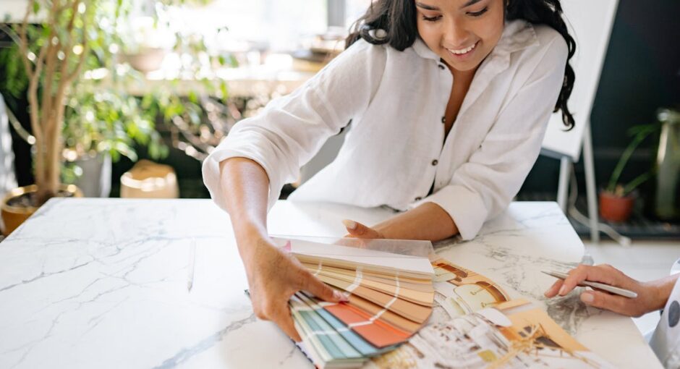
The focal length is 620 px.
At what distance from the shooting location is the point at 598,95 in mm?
3223

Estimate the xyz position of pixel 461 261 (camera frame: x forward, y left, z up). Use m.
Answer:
(1.17, -0.23, -0.15)

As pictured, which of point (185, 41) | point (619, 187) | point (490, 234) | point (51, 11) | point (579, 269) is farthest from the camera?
point (619, 187)

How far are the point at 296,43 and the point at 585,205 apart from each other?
1.79 metres

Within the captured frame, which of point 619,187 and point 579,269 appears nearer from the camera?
point 579,269

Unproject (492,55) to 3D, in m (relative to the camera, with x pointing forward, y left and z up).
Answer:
(1.38, -0.34, 0.29)

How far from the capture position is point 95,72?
2.68 metres

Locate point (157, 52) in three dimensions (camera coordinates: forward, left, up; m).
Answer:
(3.02, 0.89, 0.65)

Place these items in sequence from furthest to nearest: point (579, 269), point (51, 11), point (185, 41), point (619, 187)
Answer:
point (619, 187) > point (185, 41) > point (51, 11) > point (579, 269)

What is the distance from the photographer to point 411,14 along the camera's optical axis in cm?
127

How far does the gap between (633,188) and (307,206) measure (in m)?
2.49

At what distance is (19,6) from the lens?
2.75 metres

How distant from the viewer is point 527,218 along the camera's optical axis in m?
1.39

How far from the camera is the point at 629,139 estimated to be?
330 centimetres

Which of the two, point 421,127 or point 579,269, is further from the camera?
point 421,127

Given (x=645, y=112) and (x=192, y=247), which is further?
(x=645, y=112)

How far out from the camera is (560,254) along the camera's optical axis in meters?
1.21

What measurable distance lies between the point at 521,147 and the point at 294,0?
2.24 meters

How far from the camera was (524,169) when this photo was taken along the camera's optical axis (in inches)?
54.0

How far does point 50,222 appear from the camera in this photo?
4.26ft

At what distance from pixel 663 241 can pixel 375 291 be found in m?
2.53

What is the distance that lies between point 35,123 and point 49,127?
6 centimetres

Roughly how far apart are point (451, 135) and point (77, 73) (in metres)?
1.49
